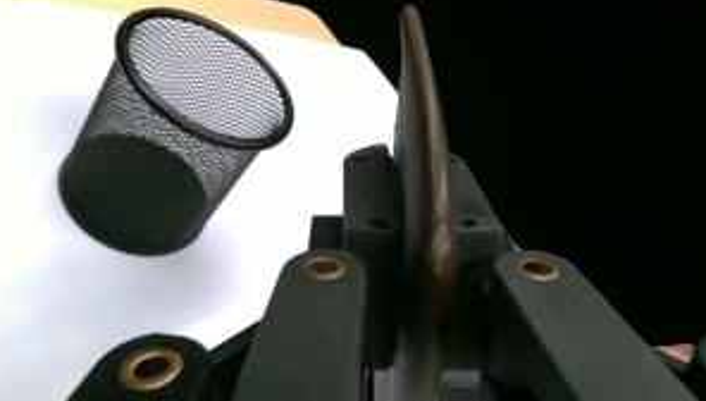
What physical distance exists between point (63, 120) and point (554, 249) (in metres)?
1.11

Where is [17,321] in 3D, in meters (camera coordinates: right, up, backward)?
(-0.143, -0.052, -0.225)

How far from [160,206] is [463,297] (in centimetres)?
20.4

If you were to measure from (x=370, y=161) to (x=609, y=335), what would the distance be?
7.5cm

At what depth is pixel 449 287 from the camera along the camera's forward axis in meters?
0.08

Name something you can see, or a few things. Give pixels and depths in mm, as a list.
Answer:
- comb (425, 201): 82 mm

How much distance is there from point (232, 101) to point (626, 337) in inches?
10.15

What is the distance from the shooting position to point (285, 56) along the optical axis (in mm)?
511

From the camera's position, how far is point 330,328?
0.07 m

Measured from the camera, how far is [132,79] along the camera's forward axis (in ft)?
0.70

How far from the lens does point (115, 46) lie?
0.22 metres

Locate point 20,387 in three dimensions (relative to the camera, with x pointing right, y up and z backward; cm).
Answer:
(-13.3, -7.5, -21.1)

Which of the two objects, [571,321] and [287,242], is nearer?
[571,321]

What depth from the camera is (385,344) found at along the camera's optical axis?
0.296ft

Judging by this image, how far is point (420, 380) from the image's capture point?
0.08 m

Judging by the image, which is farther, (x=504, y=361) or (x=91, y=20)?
(x=91, y=20)

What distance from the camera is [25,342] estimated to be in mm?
221

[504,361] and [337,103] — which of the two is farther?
[337,103]
